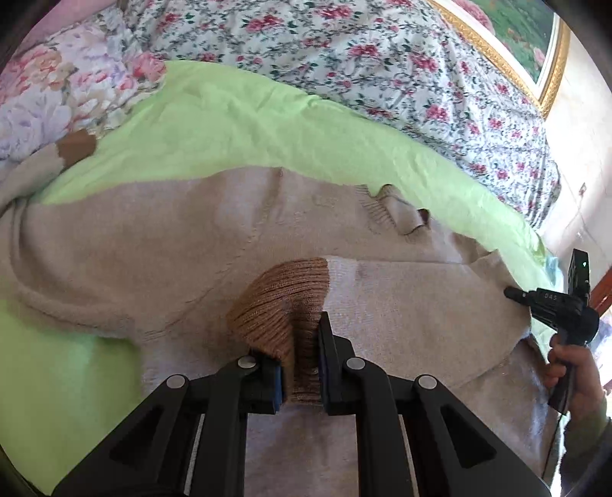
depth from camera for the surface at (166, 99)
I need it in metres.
about 0.253 metres

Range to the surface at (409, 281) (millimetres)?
about 202 millimetres

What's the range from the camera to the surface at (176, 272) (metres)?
about 0.137 metres

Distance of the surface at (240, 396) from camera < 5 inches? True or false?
true

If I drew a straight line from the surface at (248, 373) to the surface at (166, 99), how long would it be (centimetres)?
about 38.0 centimetres

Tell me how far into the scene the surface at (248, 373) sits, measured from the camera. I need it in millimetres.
about 76 millimetres

